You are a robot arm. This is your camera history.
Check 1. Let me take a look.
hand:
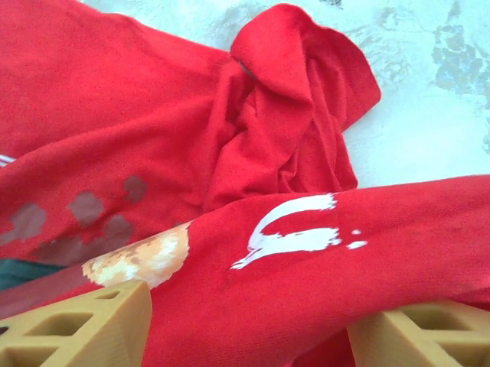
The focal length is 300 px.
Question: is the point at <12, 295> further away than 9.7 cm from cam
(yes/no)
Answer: yes

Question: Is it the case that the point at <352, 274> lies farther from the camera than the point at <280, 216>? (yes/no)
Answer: no

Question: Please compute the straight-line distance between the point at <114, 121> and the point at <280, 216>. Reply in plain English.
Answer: Straight line: 12.4 cm.

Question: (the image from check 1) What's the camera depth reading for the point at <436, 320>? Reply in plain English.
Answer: Somewhere near 7.1 cm.

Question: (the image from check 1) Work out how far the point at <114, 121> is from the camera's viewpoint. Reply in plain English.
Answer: Its depth is about 18.6 cm.

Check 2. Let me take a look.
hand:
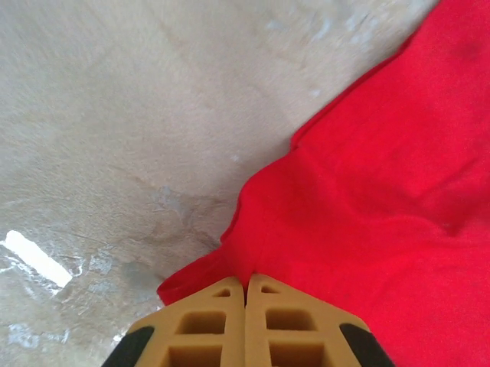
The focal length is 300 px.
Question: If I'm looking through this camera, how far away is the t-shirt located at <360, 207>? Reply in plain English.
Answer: It's 12.6 cm away.

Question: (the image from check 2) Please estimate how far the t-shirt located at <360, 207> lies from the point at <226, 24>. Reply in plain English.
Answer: Straight line: 9.1 cm.

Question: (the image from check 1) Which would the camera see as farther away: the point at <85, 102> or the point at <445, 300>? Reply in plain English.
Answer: the point at <85, 102>

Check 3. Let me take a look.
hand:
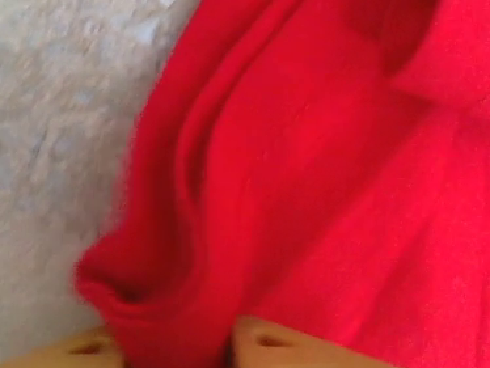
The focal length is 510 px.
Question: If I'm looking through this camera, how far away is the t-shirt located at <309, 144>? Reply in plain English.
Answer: Around 9.4 cm.

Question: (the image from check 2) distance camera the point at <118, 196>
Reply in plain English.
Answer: 10.4 cm from the camera.

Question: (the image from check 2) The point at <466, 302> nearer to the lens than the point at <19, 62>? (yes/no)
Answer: no

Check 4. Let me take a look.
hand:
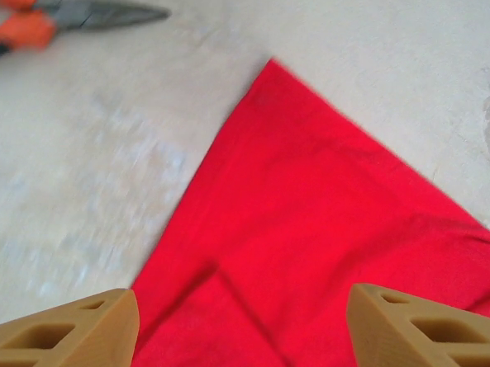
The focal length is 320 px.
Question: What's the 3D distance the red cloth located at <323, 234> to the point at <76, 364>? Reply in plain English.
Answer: Looks like 20.9 cm.

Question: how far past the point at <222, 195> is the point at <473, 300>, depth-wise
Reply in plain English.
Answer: The gap is 6.9 cm.

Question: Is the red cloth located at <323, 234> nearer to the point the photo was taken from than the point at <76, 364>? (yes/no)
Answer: no

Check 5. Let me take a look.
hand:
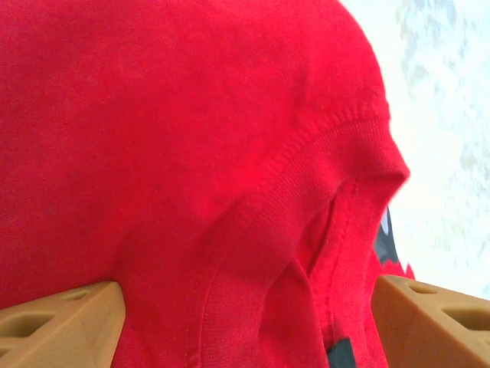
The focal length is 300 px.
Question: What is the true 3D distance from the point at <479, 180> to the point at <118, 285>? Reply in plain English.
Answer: It comes to 22.7 cm.

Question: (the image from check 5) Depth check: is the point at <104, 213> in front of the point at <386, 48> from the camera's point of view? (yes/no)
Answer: yes

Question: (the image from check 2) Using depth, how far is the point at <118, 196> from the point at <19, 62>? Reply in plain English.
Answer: My estimate is 5.3 cm.

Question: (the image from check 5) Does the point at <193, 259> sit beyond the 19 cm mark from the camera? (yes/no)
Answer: no

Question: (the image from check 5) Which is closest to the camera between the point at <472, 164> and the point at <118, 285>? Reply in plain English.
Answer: the point at <118, 285>

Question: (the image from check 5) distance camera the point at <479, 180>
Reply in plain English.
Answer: It's about 19.8 cm away.

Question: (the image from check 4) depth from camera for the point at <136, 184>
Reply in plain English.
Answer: I'd estimate 20.8 cm.

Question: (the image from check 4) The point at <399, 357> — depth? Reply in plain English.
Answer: The depth is 6.7 cm.

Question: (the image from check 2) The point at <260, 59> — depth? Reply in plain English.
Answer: 11.6 cm from the camera.

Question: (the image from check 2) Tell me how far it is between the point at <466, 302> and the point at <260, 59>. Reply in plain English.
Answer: Around 15.5 cm.

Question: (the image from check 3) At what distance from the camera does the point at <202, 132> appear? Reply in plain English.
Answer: 8.6 cm.

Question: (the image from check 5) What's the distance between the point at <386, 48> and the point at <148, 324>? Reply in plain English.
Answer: They're about 16.9 cm apart.

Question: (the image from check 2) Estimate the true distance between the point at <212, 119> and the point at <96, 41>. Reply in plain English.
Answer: Around 4.7 cm, point to point.

